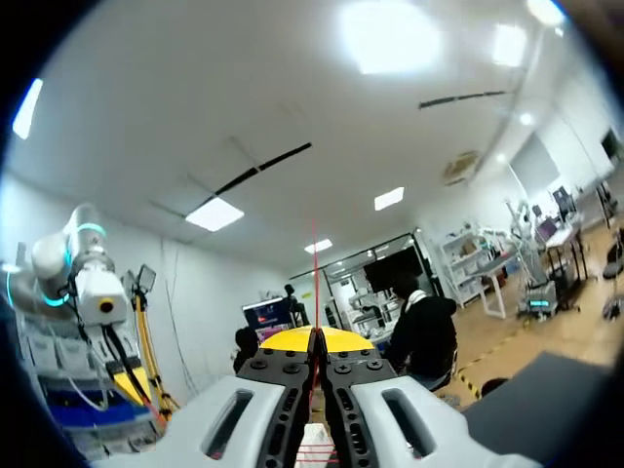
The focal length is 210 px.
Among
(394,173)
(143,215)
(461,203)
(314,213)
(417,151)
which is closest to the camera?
(143,215)

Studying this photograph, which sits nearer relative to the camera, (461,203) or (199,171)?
(199,171)

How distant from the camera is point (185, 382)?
163.4 cm

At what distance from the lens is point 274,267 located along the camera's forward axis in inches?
230.22

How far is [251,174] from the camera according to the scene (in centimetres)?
199.2

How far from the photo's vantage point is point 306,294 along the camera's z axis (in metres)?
5.935

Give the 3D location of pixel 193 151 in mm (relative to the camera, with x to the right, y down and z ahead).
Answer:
(-1069, -750, 1426)

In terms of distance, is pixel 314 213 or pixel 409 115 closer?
pixel 409 115

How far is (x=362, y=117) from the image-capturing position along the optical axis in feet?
5.632

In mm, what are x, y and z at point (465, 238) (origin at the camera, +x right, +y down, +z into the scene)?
(3378, -3, 3812)

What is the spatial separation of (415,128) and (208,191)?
2.515m

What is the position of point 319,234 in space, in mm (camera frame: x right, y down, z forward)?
(39, -85, 4361)

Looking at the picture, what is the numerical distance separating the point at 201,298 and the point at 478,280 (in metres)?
4.300

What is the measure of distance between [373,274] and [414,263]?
1.536 ft

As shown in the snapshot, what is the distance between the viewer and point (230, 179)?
1.973m

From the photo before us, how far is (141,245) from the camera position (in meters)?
1.918

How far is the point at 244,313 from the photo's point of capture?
2434 mm

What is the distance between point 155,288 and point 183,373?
112.4 cm

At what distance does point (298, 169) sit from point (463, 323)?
353.3 cm

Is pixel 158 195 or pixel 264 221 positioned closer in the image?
pixel 158 195

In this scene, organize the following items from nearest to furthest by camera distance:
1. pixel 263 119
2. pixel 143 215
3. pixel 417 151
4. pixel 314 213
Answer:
pixel 263 119 → pixel 143 215 → pixel 417 151 → pixel 314 213

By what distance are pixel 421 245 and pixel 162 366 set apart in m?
6.272

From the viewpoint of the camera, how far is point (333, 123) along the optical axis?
170.9cm
